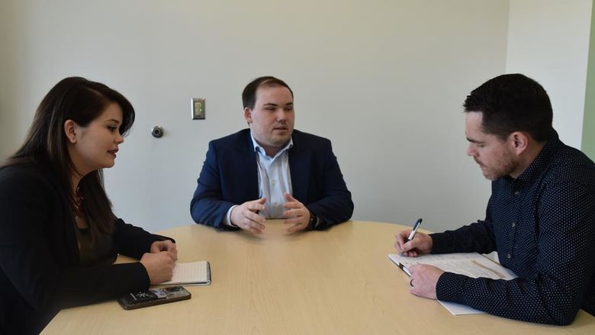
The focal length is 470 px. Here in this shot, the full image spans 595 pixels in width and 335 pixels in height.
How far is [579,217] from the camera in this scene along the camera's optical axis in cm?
118

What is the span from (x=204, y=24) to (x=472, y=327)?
247cm

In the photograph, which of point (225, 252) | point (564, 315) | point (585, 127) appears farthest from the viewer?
point (585, 127)

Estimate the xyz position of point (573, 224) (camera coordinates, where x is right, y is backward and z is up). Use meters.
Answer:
(0.69, -1.17, -0.14)

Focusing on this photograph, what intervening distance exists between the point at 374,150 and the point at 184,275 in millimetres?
2075

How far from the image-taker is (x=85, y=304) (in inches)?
48.6

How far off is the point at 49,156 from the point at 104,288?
45cm

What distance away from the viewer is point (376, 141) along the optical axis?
3.27 meters

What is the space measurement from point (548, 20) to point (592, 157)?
93 cm

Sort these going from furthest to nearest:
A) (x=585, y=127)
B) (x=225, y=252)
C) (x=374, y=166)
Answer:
(x=374, y=166) > (x=585, y=127) > (x=225, y=252)

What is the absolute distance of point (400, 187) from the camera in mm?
3361

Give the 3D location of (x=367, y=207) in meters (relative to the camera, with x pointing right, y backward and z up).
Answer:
(0.50, -3.33, -0.28)

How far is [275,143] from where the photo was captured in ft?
7.63

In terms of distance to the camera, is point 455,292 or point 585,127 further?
point 585,127

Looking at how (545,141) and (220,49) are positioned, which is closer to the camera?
(545,141)

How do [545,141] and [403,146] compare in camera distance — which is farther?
[403,146]

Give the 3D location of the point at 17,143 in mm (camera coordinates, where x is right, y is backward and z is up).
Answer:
(-1719, -2867, 145)

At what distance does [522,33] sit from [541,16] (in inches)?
8.0

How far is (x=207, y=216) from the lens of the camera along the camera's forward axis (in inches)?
81.3

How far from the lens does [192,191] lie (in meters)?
3.11

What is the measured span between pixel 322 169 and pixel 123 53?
4.90ft

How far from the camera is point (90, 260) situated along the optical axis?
1.56 meters

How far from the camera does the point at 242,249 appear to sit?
5.79 ft
